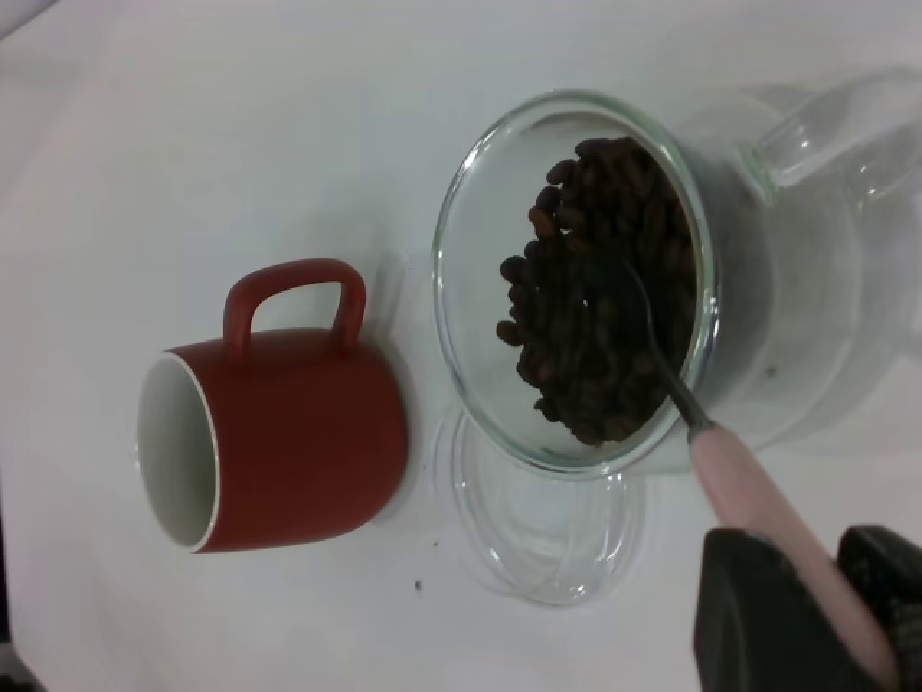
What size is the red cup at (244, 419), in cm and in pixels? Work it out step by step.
Real span ≈ 11.0 cm
Edges: (139, 454), (389, 373)
Apparent span = sqrt((389 - 139)^2 + (454 - 373)^2) = 263 px
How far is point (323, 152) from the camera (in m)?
0.405
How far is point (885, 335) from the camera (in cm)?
22.2
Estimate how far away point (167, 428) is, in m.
0.367
